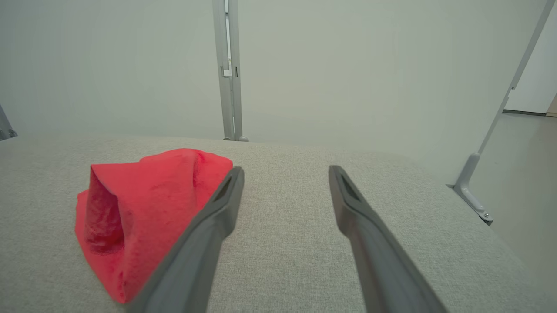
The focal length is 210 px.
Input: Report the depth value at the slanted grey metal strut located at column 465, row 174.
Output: 87.9 cm, roughly.
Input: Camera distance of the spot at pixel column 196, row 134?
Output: The spot at pixel column 196, row 134 sits about 86.1 cm away.
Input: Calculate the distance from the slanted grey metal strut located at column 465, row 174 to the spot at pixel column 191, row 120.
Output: About 114.8 cm apart.
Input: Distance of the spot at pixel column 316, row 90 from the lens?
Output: Roughly 77.3 cm from the viewpoint.
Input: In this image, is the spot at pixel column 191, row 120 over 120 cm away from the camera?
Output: No
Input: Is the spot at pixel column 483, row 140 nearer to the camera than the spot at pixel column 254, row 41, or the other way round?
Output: The spot at pixel column 254, row 41 is nearer.
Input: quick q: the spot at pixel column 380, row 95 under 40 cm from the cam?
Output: No
